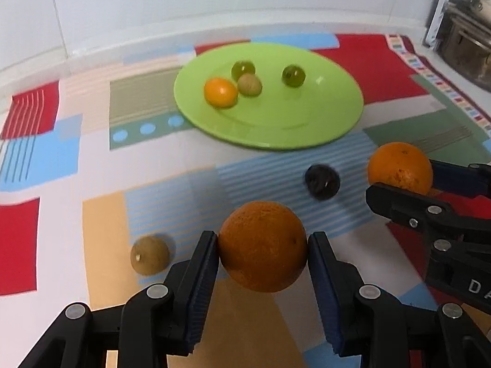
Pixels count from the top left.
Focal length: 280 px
<question>To find the dark fruit near (321, 179) in a copy of this photo flipped top-to-bottom, should you look on the left or right? Answer in JSON.</question>
<answer>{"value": "right"}</answer>
<question>Discarding the one that sits lower in the picture, which of the small orange fruit near (262, 240) or the dark fruit near (321, 179) is kept? Answer in JSON.</question>
<answer>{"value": "the dark fruit"}</answer>
<question>If the image were displayed upside down on a monitor, which of the dark fruit near (321, 179) or the small orange fruit near (262, 240) would a viewer see further down the screen? Answer in JSON.</question>
<answer>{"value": "the dark fruit"}</answer>
